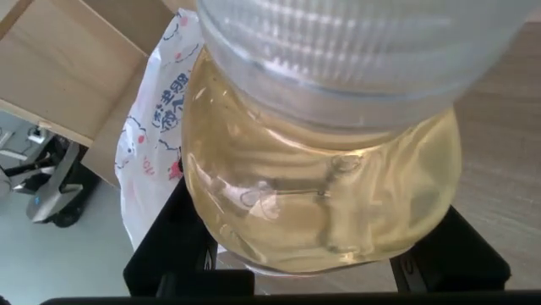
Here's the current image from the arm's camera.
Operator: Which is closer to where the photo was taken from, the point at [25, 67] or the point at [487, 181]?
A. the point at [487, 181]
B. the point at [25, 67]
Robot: A.
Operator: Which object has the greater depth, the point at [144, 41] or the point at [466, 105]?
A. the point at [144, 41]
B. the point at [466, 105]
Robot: A.
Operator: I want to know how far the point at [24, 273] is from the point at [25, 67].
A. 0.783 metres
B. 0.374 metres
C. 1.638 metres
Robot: C.
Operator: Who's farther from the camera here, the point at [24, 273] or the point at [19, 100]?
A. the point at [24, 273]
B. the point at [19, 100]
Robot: A.
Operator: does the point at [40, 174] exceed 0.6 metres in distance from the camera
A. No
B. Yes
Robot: B.
